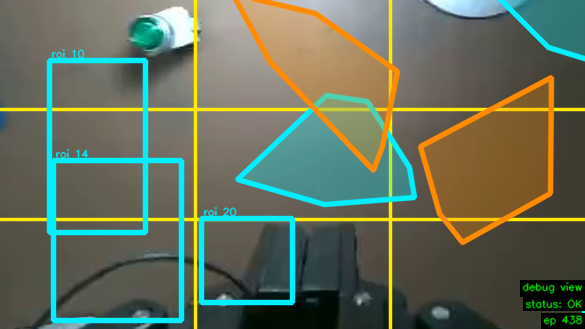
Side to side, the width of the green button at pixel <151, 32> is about 30 mm.
